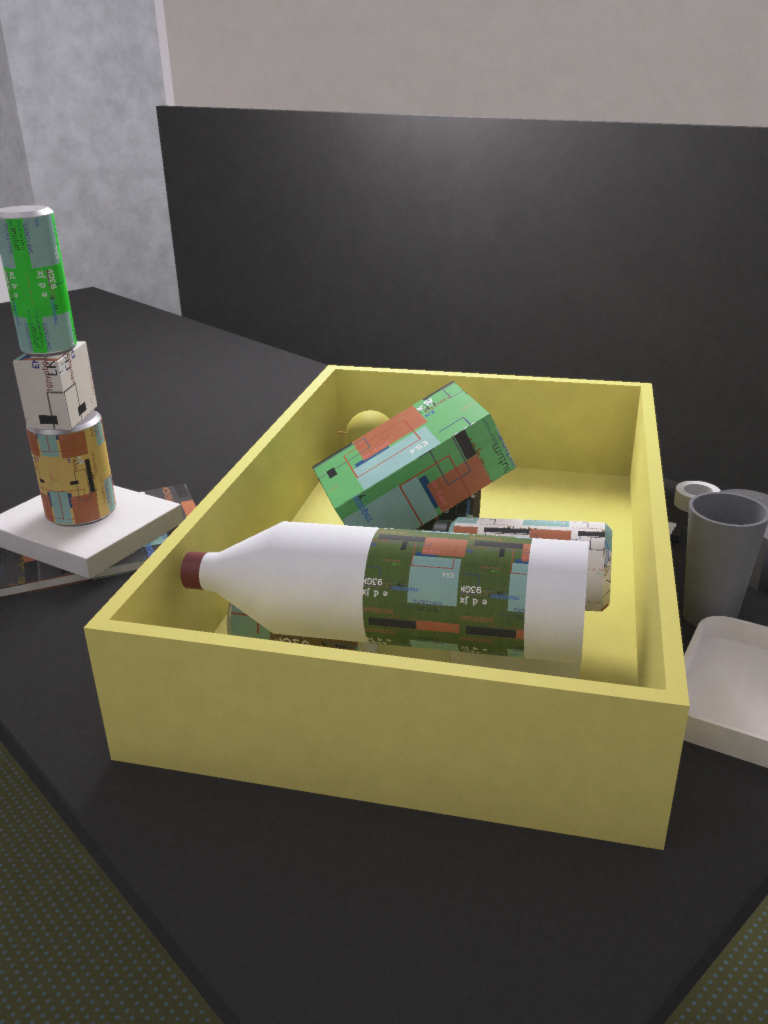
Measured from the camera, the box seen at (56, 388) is 848 millimetres away.
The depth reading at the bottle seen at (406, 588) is 618 millimetres.
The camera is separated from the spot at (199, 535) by 749 millimetres.
